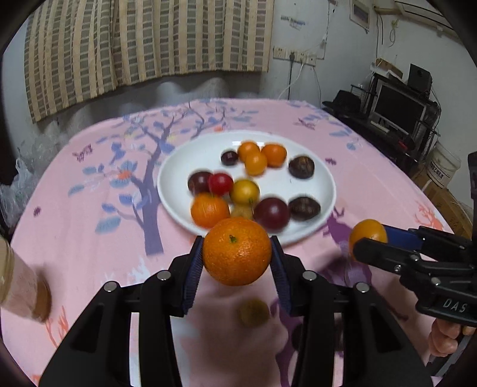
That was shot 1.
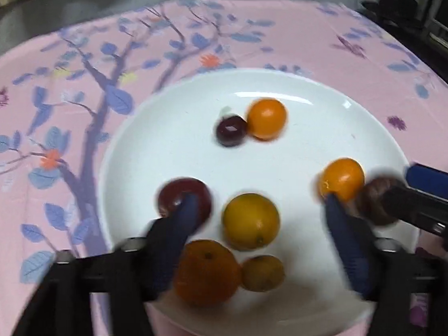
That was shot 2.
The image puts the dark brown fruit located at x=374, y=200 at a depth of 150 millimetres.
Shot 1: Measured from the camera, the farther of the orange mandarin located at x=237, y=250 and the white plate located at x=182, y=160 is the white plate.
